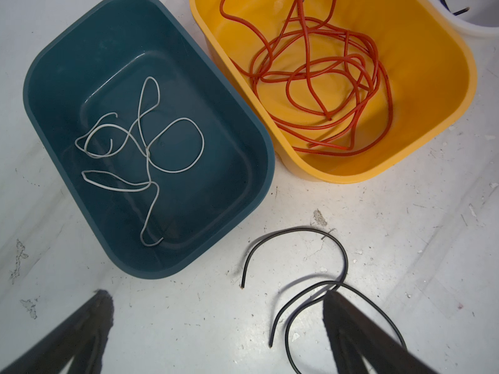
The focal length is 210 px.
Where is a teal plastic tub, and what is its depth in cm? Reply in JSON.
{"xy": [128, 42], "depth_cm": 24.6}
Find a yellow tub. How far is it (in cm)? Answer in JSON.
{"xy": [425, 56], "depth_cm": 18.8}
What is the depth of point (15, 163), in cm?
27.1
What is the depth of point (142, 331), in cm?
22.5
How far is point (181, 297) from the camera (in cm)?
22.6
